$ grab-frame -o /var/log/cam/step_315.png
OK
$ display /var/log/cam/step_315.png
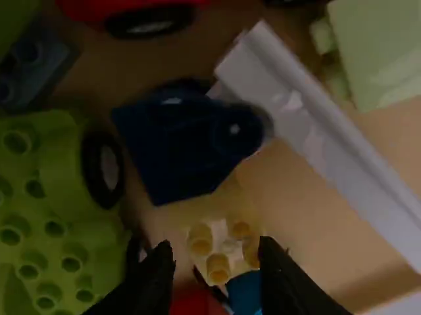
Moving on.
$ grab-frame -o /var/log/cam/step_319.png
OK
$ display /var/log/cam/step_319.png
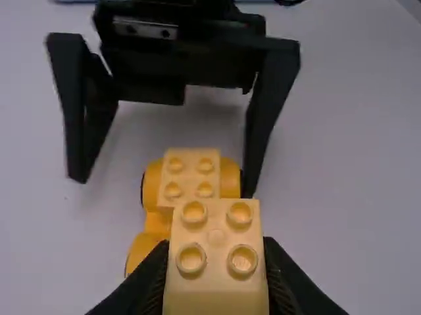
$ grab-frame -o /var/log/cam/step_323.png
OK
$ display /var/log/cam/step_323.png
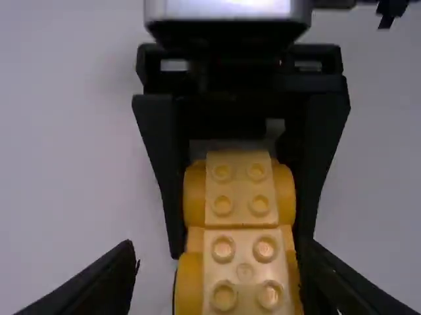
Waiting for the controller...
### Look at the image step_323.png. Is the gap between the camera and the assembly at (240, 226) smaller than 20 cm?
Yep

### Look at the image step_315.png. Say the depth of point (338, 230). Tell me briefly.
Depth: 12 cm.

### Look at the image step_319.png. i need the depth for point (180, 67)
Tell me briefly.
About 17 cm from the camera.

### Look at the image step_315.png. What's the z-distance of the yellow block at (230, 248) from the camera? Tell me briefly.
It's roughly 10 cm from the lens.

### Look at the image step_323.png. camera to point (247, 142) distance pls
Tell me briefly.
That's 18 cm.

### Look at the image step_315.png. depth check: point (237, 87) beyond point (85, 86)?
Nope

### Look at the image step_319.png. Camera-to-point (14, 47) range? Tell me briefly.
It's about 29 cm away.

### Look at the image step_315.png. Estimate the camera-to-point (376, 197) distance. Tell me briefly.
8 cm or so.

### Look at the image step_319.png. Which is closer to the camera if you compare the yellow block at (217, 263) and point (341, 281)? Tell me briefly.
Pretty sure it's the yellow block at (217, 263).

